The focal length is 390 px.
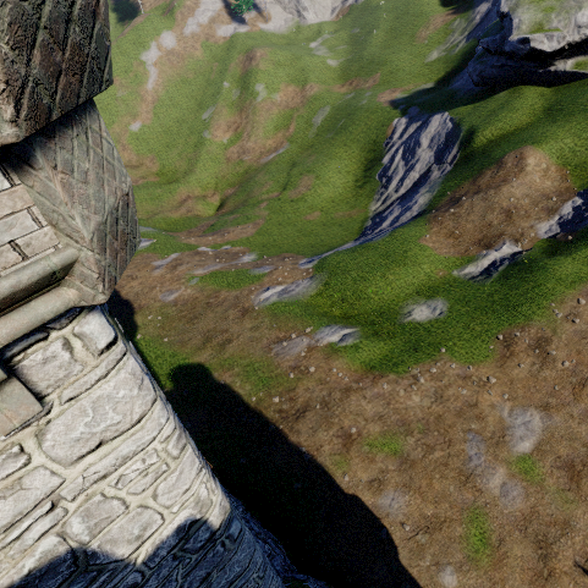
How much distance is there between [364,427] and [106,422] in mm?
14375

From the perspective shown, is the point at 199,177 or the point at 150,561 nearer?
the point at 150,561

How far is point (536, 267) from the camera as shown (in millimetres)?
20316

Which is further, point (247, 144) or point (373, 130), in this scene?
point (247, 144)

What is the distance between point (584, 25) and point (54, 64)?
128ft

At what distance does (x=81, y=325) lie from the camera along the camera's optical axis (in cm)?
375

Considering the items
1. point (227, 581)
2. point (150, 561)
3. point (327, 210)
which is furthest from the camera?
point (327, 210)

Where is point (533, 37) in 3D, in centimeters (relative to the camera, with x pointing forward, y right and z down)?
(2754, 1856, -1988)

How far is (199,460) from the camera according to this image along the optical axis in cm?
594

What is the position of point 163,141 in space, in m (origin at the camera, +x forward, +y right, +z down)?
(60.56, -20.10, -23.95)

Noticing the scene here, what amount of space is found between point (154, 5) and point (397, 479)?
88195 millimetres

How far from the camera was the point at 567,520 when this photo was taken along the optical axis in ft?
43.6

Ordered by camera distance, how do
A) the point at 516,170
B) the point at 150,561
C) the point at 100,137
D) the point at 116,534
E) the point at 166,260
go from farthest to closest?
the point at 166,260 > the point at 516,170 > the point at 150,561 > the point at 116,534 > the point at 100,137

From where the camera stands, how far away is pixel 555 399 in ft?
52.4

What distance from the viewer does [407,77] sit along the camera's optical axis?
5054 cm

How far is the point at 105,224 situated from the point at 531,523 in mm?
16393

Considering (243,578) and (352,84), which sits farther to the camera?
(352,84)

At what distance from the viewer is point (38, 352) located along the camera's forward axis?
11.7ft

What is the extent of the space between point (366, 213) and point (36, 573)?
124 ft

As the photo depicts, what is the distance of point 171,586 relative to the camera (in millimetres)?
6298

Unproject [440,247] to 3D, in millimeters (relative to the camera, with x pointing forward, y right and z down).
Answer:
(25714, 10013, -3221)

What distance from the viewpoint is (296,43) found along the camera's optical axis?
66673 mm

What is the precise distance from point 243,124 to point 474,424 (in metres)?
54.5
